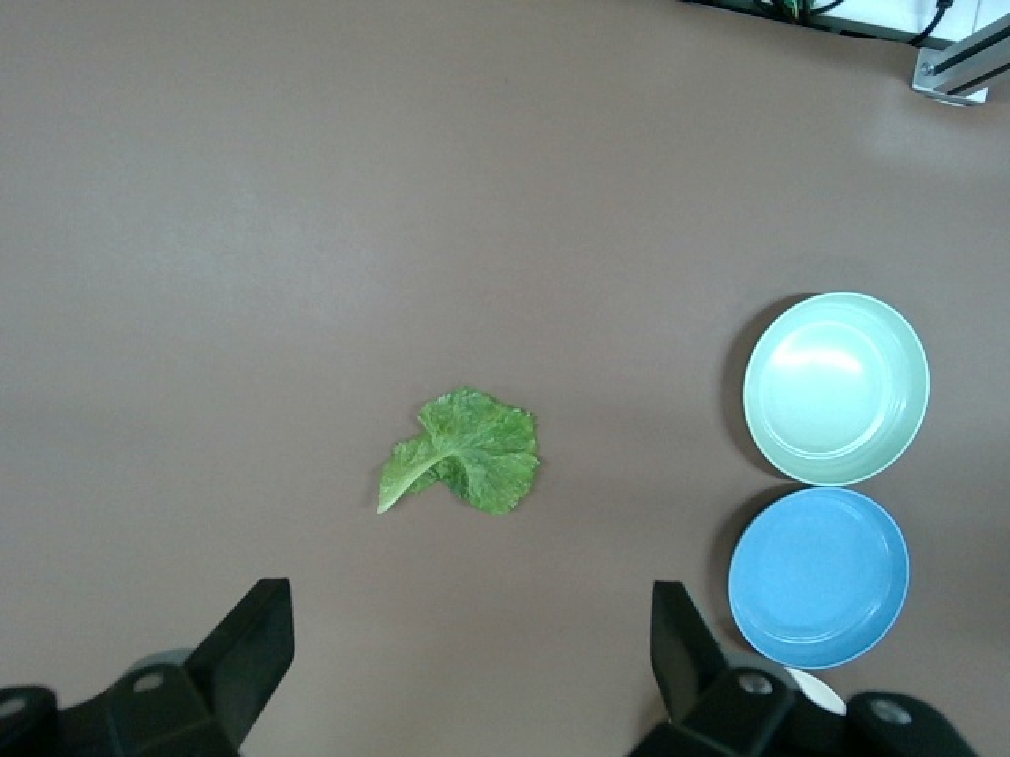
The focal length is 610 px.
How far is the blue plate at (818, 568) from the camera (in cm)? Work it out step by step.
Physical size ≈ 19.7 cm
Edges: (819, 488), (819, 667)
Size in the image = 667 − 488 = 179 px
Distance from the camera = focal length × physical size / size in the image = 610 × 19.7 / 179 = 67.1 cm
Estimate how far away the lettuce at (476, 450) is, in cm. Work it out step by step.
Physical size ≈ 14.2 cm
Edges: (394, 449), (536, 451)
Size in the image = √((536 − 394)² + (451 − 449)²) = 142 px
Distance from the camera = focal length × physical size / size in the image = 610 × 14.2 / 142 = 61.0 cm
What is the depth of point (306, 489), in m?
0.613
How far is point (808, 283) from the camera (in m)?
0.632
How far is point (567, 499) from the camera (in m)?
0.635
